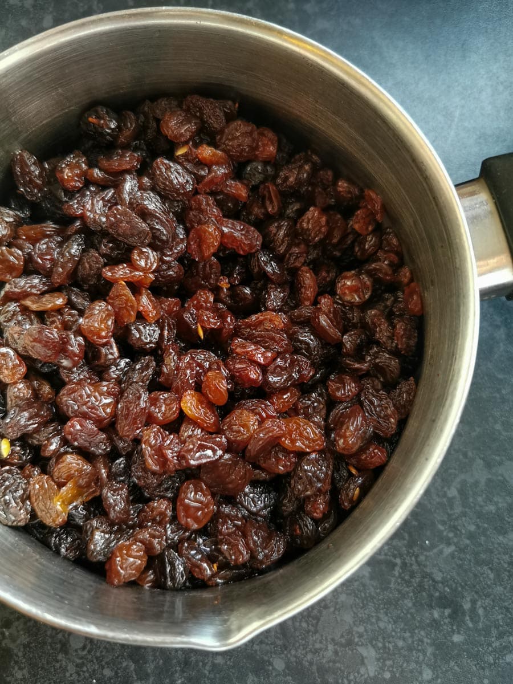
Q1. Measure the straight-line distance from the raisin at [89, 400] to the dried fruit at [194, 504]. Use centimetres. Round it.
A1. 4

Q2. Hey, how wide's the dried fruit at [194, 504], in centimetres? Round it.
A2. 1

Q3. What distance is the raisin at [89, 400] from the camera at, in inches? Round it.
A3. 9

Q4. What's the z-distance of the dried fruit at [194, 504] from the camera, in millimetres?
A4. 237

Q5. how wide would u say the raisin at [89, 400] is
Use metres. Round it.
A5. 0.01

